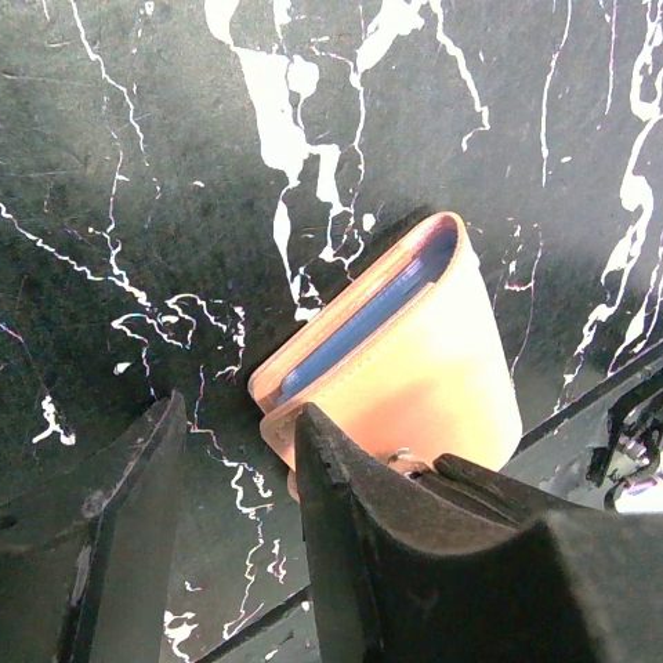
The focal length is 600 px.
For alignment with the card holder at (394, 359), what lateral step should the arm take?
Right by 0.042 m
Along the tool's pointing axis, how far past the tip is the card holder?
About 0.013 m
